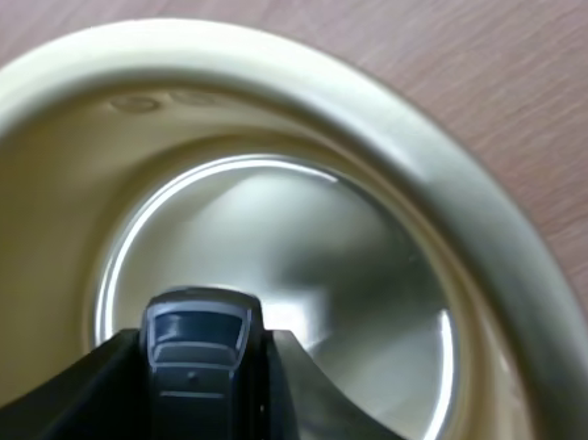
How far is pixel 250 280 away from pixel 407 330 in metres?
0.049

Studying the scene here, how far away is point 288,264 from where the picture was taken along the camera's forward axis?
15.5 cm

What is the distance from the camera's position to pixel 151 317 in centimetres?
10.2

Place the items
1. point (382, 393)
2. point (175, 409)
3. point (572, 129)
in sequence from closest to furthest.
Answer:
point (175, 409)
point (572, 129)
point (382, 393)

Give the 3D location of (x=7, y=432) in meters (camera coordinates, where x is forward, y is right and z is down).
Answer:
(0.065, -0.038, 0.028)

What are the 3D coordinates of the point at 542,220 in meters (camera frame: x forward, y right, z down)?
(0.135, 0.064, 0.000)

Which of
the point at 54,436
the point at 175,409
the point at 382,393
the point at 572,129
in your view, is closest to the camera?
the point at 54,436

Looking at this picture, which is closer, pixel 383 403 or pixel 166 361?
pixel 166 361

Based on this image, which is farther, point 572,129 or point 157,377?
point 572,129

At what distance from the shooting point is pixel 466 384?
0.142 m

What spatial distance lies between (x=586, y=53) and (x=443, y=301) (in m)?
0.072

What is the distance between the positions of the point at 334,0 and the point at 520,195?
74 mm

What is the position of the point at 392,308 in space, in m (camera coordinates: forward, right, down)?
(0.147, 0.028, 0.025)

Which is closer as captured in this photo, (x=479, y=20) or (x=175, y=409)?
(x=175, y=409)

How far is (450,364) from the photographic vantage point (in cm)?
14.3

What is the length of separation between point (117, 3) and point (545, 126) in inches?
5.40

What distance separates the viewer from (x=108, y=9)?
6.62 inches

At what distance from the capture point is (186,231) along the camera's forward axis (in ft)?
0.536

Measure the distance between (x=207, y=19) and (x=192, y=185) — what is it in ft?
0.174

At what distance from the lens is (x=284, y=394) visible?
0.271 ft

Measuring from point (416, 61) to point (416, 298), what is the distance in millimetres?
65

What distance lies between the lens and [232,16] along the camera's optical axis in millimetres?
155

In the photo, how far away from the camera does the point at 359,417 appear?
75 millimetres
